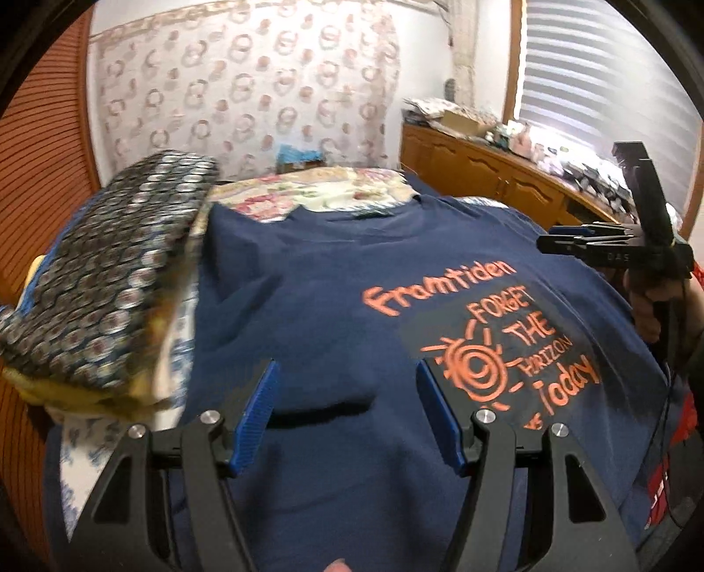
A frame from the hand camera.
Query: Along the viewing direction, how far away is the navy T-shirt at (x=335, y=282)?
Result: The navy T-shirt at (x=335, y=282) lies at roughly 0.25 meters from the camera.
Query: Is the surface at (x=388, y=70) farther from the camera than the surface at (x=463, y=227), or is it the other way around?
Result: In this photo, of the surface at (x=388, y=70) and the surface at (x=463, y=227), the more distant one is the surface at (x=388, y=70).
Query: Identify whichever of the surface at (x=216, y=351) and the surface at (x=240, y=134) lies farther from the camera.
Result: Checking the surface at (x=216, y=351) against the surface at (x=240, y=134), the farther from the camera turns out to be the surface at (x=240, y=134).
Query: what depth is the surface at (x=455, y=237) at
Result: The depth at the surface at (x=455, y=237) is 0.33 meters.
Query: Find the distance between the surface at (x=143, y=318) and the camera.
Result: Seen from the camera, the surface at (x=143, y=318) lies at a depth of 0.14 meters.
